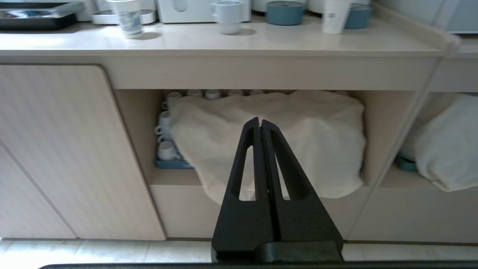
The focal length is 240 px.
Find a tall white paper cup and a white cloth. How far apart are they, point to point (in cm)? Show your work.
Tall white paper cup: pixel (334, 16), depth: about 64.1 cm
White cloth: pixel (316, 116), depth: about 83.8 cm
Gap in the image plane: about 25.0 cm
Depth gap = 83.8 - 64.1 = 19.7 cm
Straight-line distance = sqrt(gap in the image plane^2 + depth gap^2) = sqrt(25.0^2 + 19.7^2) = 31.8 cm
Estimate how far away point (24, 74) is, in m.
0.61
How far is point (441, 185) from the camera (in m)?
0.87
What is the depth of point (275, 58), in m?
0.58
